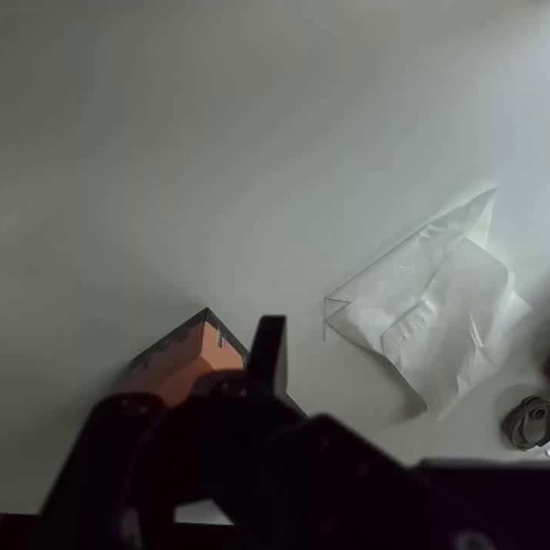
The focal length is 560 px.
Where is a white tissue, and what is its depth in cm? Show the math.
Location: (428, 308)
Edge pixels: (401, 243), (495, 371)
Span in pixels = sqrt((495 - 401)^2 + (371 - 243)^2) = 159 px
Physical span ≈ 21.7 cm
Distance = focal length * physical span / span in pixels = 560 * 21.7 / 159 = 76.4 cm
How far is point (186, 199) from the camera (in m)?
0.640
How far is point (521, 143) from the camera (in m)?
0.678
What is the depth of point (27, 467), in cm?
74.5
